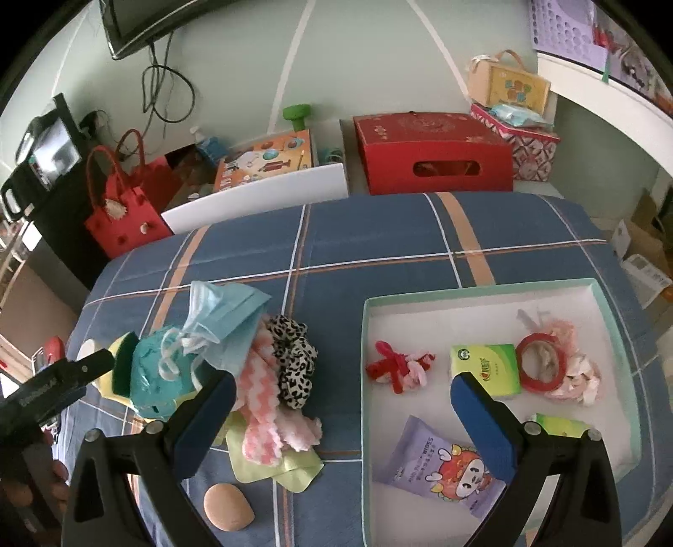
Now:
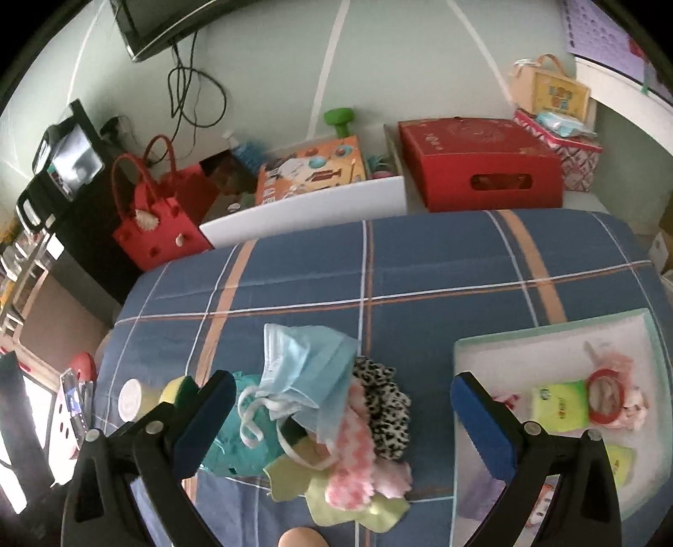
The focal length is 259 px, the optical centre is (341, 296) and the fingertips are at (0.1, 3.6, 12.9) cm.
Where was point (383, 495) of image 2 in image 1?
[292, 448]
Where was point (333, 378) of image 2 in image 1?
[237, 320]
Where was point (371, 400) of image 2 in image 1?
[282, 352]
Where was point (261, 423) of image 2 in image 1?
[179, 362]
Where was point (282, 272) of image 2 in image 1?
[227, 250]
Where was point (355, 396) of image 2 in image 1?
[265, 346]
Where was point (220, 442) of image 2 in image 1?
[147, 382]
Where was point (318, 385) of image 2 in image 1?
[222, 324]
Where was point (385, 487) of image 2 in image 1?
[291, 437]
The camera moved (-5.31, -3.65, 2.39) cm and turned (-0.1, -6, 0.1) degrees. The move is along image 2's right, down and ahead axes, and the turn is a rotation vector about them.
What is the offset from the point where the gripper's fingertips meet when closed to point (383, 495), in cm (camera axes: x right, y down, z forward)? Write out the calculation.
Match in image 1: (292, 448)
Lens distortion: too large to triangulate
Estimated depth ≈ 16.5 cm
Right of the camera ≈ 3.5 cm
Down from the camera ≈ 16.4 cm
Offset = (right, down, depth) - fingertips = (3.5, 16.4, 16.5) - (0.1, 3.6, 12.9) = (3.4, 12.8, 3.6) cm
Between the fingers? no
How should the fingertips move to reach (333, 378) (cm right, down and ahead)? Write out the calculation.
Match in image 1: (237, 320)
Lens distortion: too large to triangulate
Estimated depth ≈ 16.7 cm
Right of the camera = (x - centre x) · depth / focal length = (333 - 341) · 16.7 / 259 = -0.5 cm
Down from the camera = (y - centre y) · depth / focal length = (378 - 296) · 16.7 / 259 = 5.3 cm
Offset = (right, down, depth) - fingertips = (-0.5, 5.3, 16.7) - (0.1, 3.6, 12.9) = (-0.6, 1.7, 3.8) cm
Between the fingers? no
